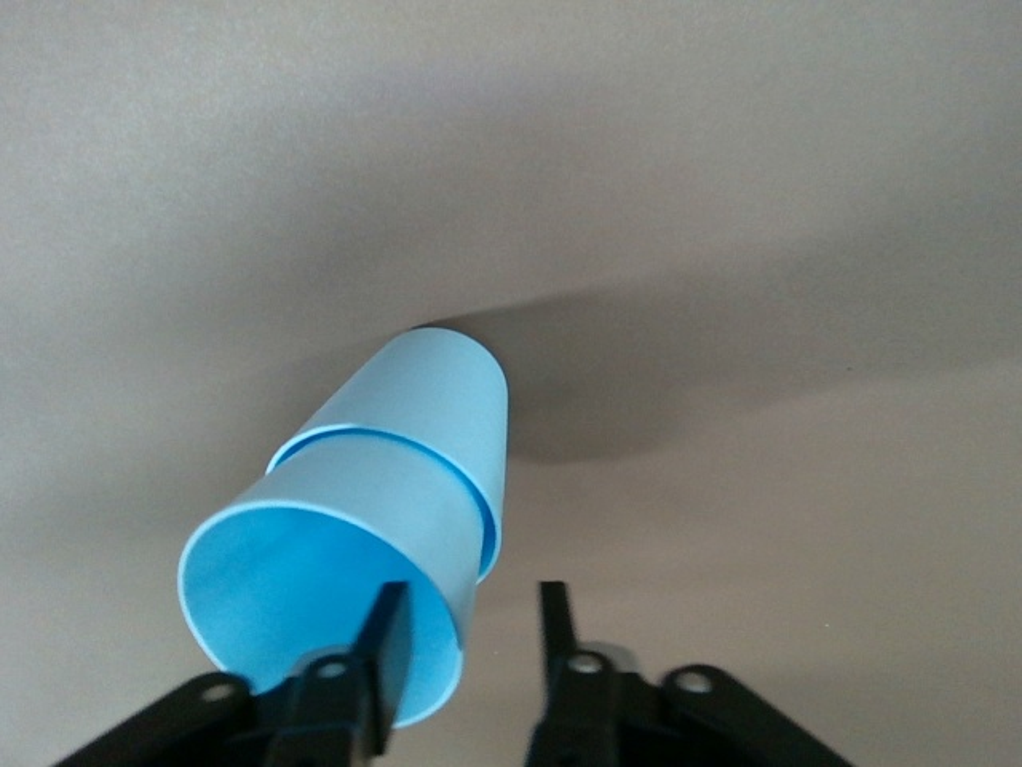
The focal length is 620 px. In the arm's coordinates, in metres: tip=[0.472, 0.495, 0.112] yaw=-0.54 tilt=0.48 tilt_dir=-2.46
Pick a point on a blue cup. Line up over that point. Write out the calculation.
Blue cup: at (385, 491)
Spot straight below the gripper: (474, 611)
Gap right in the image ≈ -0.020 m
Gap up in the image ≈ 0.039 m
Image right, in the arm's axes = (cos(yaw), sin(yaw)) = (cos(-0.54), sin(-0.54)) = (0.858, -0.514)
Image up, in the arm's axes = (-sin(yaw), cos(yaw)) = (0.514, 0.858)
Move = gap right * image right + gap up * image up = -0.020 * (0.858, -0.514) + 0.039 * (0.514, 0.858) = (0.003, 0.044) m
New position = tip + move = (0.472, 0.495) + (0.003, 0.044) = (0.475, 0.539) m
Length of the move = sqrt(0.003^2 + 0.044^2) = 0.044 m
Lined up before moving (within 0.02 m)? 0.044 >= 0.02, so no
